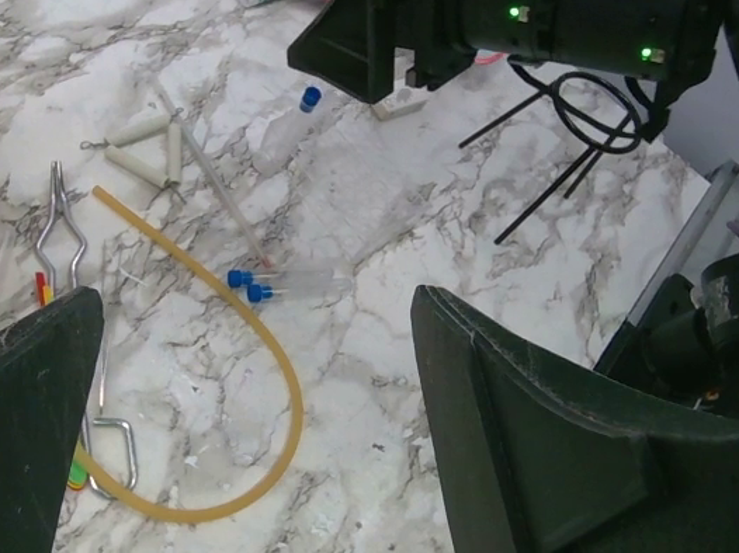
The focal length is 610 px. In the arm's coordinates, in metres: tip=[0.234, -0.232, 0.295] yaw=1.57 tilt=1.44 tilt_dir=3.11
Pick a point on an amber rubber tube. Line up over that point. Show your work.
Amber rubber tube: at (190, 517)
Going straight down, the gripper lands at: (153, 488)
Offset right in the picture ~ 0.024 m
Offset up in the picture ~ -0.016 m
Picture right, in the arm's axes = (cos(yaw), sin(yaw)) = (cos(1.57), sin(1.57)) = (0.001, 1.000)
Picture up, in the arm's axes = (-sin(yaw), cos(yaw)) = (-1.000, 0.001)
Move = offset right * picture right + offset up * picture up = 0.024 * (0.001, 1.000) + (-0.016) * (-1.000, 0.001) = (0.016, 0.024) m
New position = tip + move = (0.234, -0.232) + (0.016, 0.024) = (0.250, -0.208) m
Length of the move = sqrt(0.016**2 + 0.024**2) = 0.029 m
Lined up before the move (within 0.02 m)? 0.029 >= 0.02, so no
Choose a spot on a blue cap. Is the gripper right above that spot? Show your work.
Blue cap: at (311, 97)
Going straight down, the gripper lands at: (153, 488)
Offset right in the picture ~ 0.079 m
Offset up in the picture ~ 0.263 m
Picture right, in the arm's axes = (cos(yaw), sin(yaw)) = (cos(1.57), sin(1.57)) = (0.001, 1.000)
Picture up, in the arm's axes = (-sin(yaw), cos(yaw)) = (-1.000, 0.001)
Move = offset right * picture right + offset up * picture up = 0.079 * (0.001, 1.000) + 0.263 * (-1.000, 0.001) = (-0.263, 0.079) m
New position = tip + move = (0.234, -0.232) + (-0.263, 0.079) = (-0.029, -0.153) m
Length of the move = sqrt((-0.263)**2 + 0.079**2) = 0.275 m
Lined up (within 0.02 m)? 0.275 >= 0.02, so no
